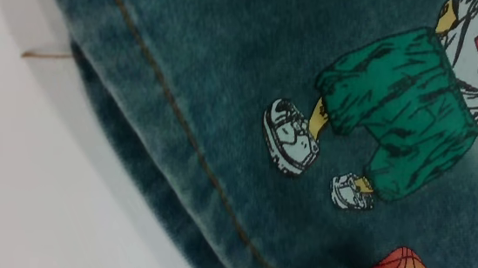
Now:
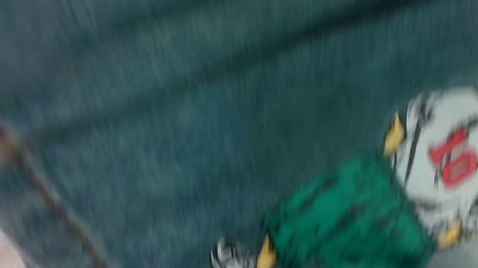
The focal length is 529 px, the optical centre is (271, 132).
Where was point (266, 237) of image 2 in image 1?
[320, 98]
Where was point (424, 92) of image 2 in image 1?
out of view
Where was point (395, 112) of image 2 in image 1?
[452, 1]
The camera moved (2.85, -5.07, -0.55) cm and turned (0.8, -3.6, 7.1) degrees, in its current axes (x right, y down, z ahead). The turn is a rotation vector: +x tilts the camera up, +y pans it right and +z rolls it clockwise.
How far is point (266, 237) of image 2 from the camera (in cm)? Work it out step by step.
Same point in image 1: (320, 98)
Lens distortion: small
Corrected for the turn = (320, 98) rotated by (-0.8, 3.6, -7.1) degrees = (349, 97)
Disparity in y = 97 − 237 = -140 px
Pixels from centre = 97 − 132 = -35 px
Depth = (focal length × move down − pixels from centre × move ahead) / disparity = (529 × (-5.07) − (-35) × (-0.55)) / (-140) = (-2682.03 − 19.25) / (-140) = -2701.28 / (-140) = 19.3 cm
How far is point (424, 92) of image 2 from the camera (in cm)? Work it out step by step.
Same point in image 1: out of view, so can't triangulate
Depth ≈ 22.0 cm
